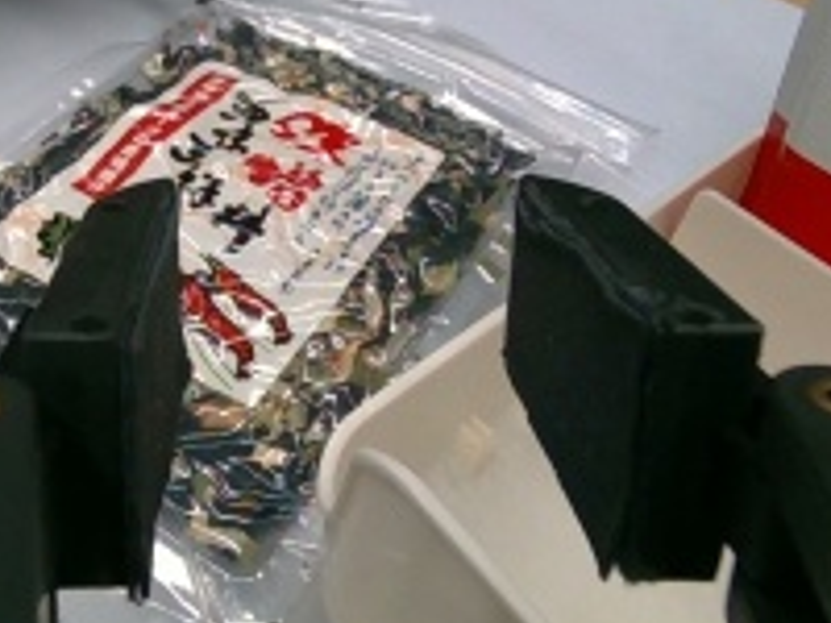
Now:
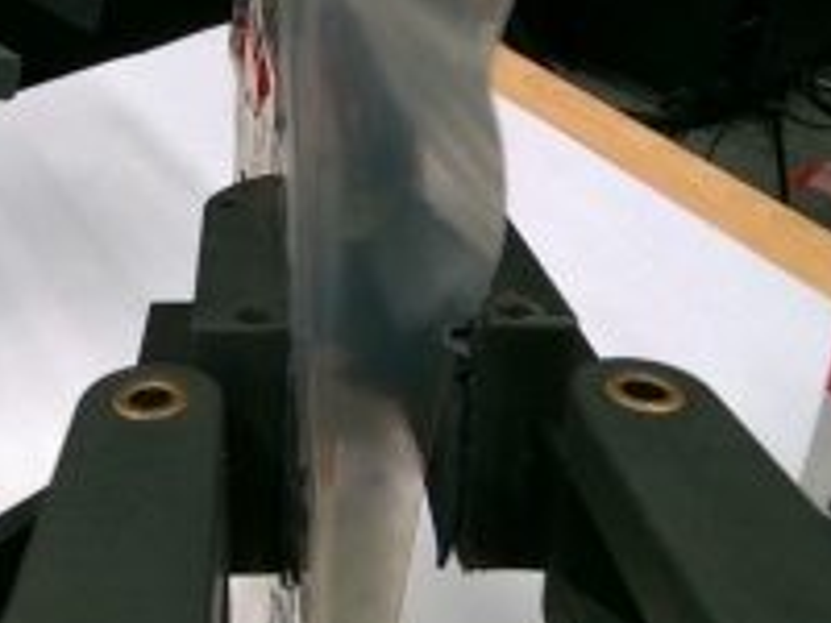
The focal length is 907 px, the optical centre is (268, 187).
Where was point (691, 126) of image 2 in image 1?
out of view
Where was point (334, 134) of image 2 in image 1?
moved
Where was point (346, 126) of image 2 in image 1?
moved
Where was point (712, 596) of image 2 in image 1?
on the gripper
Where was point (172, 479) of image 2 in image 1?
on the gripper
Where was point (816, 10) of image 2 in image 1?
out of view
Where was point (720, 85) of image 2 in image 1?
out of view
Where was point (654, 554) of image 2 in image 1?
on the gripper
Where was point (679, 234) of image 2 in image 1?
out of view
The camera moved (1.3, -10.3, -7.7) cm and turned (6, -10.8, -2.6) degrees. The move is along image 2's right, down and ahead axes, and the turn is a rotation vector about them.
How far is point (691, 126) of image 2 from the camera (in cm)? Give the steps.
Same point in image 1: out of view, so can't triangulate
Depth ≈ 175.3 cm
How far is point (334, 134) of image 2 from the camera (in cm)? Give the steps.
Same point in image 1: it moved, so can't triangulate
Depth ≈ 6.8 cm
